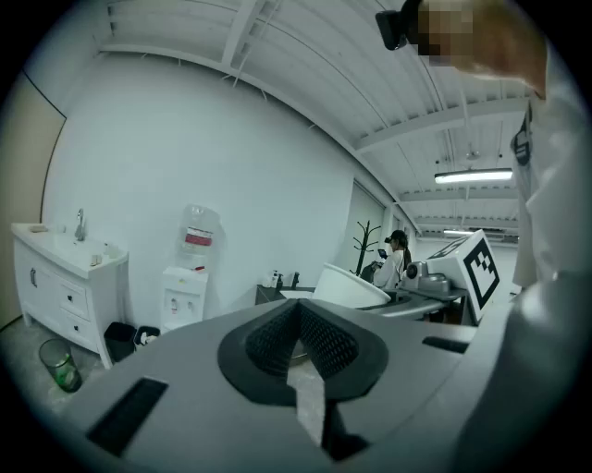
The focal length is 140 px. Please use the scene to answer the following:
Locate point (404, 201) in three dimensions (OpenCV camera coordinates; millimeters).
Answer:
(2502, -780, 2720)

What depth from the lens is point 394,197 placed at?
8.791 feet

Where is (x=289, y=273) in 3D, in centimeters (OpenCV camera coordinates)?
(-7.3, 42.1, 148.6)

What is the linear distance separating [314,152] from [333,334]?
1.889m

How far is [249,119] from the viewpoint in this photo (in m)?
1.125

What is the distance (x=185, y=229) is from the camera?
2.492ft

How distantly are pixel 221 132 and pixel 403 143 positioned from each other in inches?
90.02

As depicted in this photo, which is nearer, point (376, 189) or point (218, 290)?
point (218, 290)

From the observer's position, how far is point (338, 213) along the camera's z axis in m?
1.863

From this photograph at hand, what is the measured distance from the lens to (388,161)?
1946mm

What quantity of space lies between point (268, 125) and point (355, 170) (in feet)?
5.005

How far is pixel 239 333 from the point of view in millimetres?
61

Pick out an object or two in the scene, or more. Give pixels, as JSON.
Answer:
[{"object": "white water dispenser", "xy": [183, 298]}, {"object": "cup", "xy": [351, 287]}]

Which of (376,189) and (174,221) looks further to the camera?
(376,189)

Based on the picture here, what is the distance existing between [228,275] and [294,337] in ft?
4.033

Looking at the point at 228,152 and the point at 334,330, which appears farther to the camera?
the point at 228,152

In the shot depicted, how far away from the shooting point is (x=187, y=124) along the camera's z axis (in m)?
0.826

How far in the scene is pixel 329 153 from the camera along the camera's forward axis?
1736 mm
